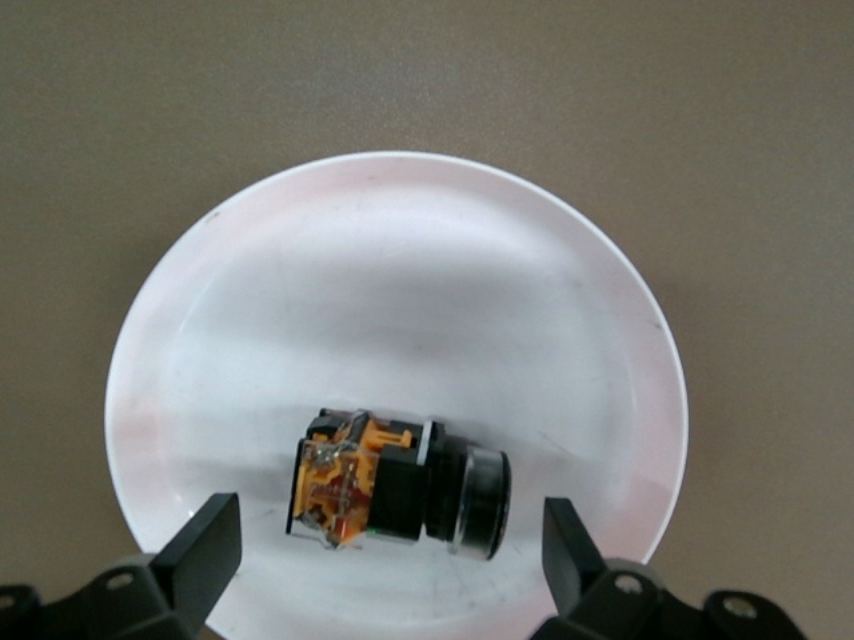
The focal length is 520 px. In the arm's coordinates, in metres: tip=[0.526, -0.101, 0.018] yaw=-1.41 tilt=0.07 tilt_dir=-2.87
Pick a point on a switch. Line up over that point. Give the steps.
Switch: at (398, 480)
Spot straight below the gripper: (396, 509)
Error right in the image ~ 0.001 m
Error up in the image ~ 0.015 m
Image right, in the arm's axes = (cos(yaw), sin(yaw)) = (cos(-1.41), sin(-1.41)) = (0.160, -0.987)
Image up, in the arm's axes = (-sin(yaw), cos(yaw)) = (0.987, 0.160)
Move = error right * image right + error up * image up = 0.001 * (0.160, -0.987) + 0.015 * (0.987, 0.160) = (0.015, 0.001) m
Goal = tip + move = (0.526, -0.101) + (0.015, 0.001) = (0.541, -0.100) m
Distance to move = sqrt(0.015**2 + 0.001**2) = 0.015 m
Lined up to begin with (within 0.02 m)? 0.015 < 0.02, so yes
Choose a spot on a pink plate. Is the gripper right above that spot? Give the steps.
Pink plate: at (240, 320)
Spot straight below the gripper: (396, 509)
Error right in the image ~ -0.049 m
Error up in the image ~ 0.060 m
Image right, in the arm's axes = (cos(yaw), sin(yaw)) = (cos(-1.41), sin(-1.41)) = (0.160, -0.987)
Image up, in the arm's axes = (-sin(yaw), cos(yaw)) = (0.987, 0.160)
Move = error right * image right + error up * image up = -0.049 * (0.160, -0.987) + 0.060 * (0.987, 0.160) = (0.051, 0.058) m
Goal = tip + move = (0.526, -0.101) + (0.051, 0.058) = (0.577, -0.043) m
Distance to move = sqrt(0.051**2 + 0.058**2) = 0.077 m
Lined up (within 0.02 m)? 0.077 >= 0.02, so no
